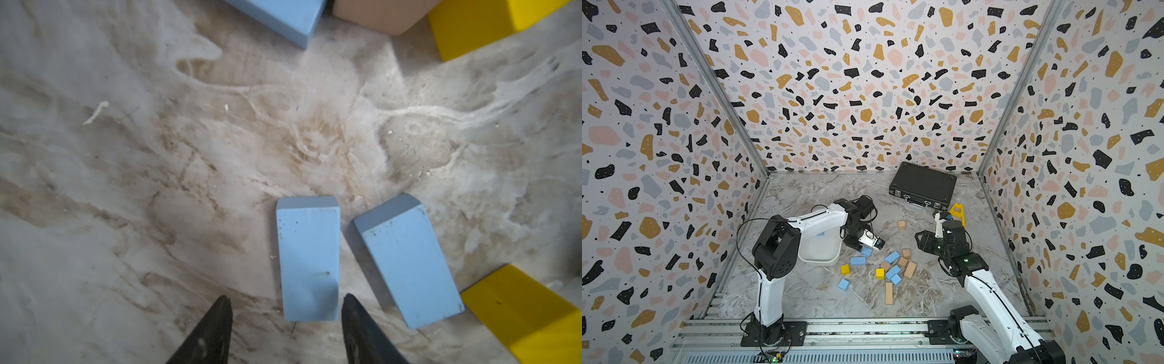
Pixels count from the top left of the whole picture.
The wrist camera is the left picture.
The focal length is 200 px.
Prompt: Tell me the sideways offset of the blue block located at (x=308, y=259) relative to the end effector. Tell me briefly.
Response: Roughly 1.0 cm right for the blue block located at (x=308, y=259).

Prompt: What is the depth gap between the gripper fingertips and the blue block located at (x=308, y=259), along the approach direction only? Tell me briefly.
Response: Roughly 1.0 cm.

